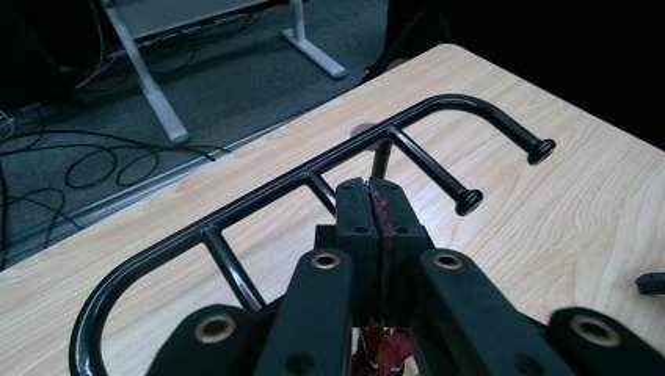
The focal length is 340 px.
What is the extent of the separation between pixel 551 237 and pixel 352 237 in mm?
329

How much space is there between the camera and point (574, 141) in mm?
411

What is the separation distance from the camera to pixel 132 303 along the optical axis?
0.296 m

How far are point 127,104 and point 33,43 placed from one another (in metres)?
0.415

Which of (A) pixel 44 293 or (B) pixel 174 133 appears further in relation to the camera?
(B) pixel 174 133

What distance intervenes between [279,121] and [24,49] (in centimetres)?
85.0

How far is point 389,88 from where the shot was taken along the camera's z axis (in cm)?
47.6

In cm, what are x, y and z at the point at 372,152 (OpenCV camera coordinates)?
(4.7, -4.2, 40.4)

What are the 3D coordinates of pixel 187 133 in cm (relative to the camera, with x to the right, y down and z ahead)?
(-56.4, -21.2, 131.8)

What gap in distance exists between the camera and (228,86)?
1533 millimetres

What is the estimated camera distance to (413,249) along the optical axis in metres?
0.082

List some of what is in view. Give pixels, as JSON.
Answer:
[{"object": "black rack", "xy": [330, 168]}]

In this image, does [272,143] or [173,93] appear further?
[173,93]

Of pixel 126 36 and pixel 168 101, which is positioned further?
pixel 168 101

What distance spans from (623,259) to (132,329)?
446mm

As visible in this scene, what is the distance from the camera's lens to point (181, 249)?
0.120 meters

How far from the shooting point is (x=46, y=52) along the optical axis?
3.618 feet

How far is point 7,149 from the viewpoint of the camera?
130.1 cm
